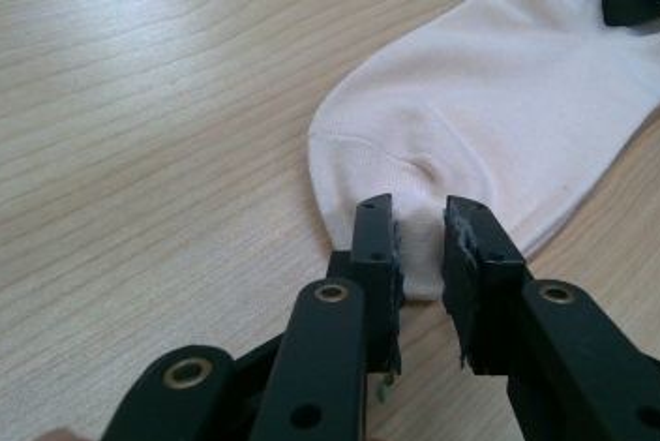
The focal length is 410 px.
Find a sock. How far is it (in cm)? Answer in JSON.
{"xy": [505, 113], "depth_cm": 14.2}
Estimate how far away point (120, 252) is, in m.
0.099
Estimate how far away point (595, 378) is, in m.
0.053
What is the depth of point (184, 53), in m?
0.133
